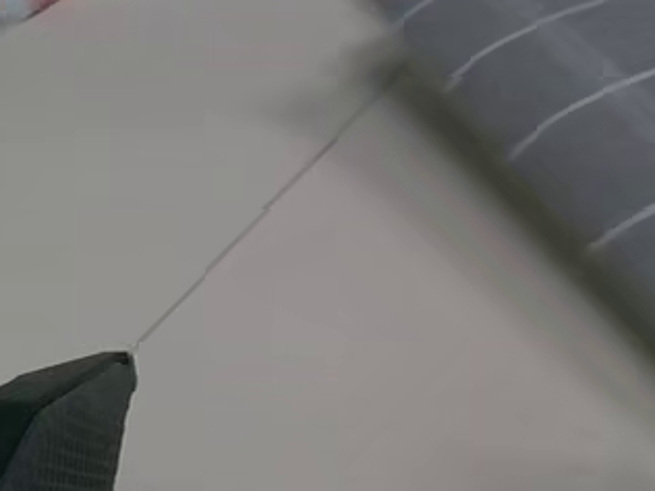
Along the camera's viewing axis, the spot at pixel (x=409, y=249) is 0.193 m out.
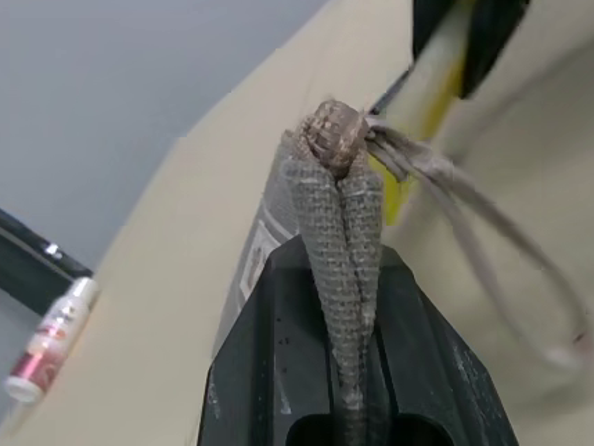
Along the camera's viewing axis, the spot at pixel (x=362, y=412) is 0.063 m out.
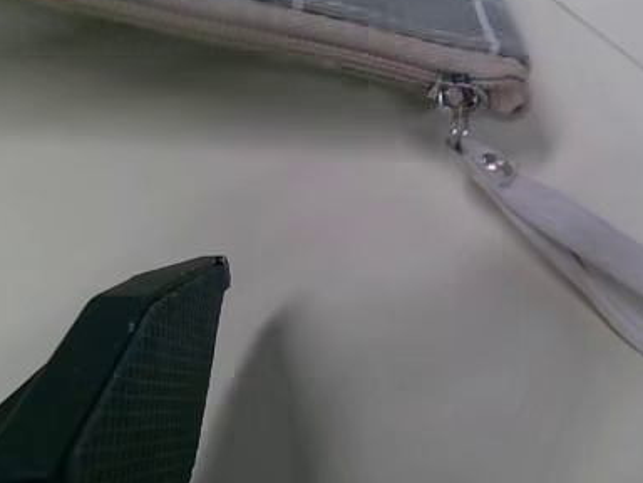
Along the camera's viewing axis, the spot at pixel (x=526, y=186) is 0.133 m out.
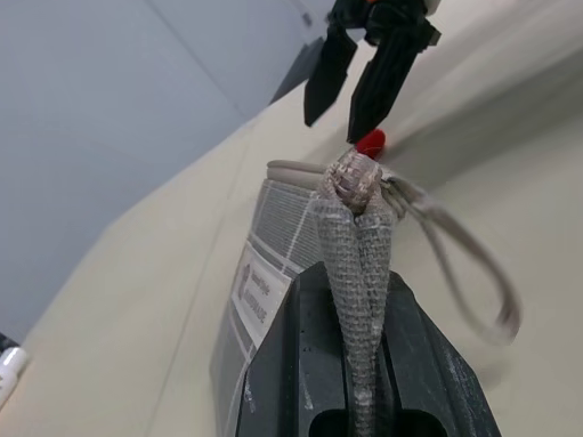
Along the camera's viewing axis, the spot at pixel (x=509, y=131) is 0.223 m out.
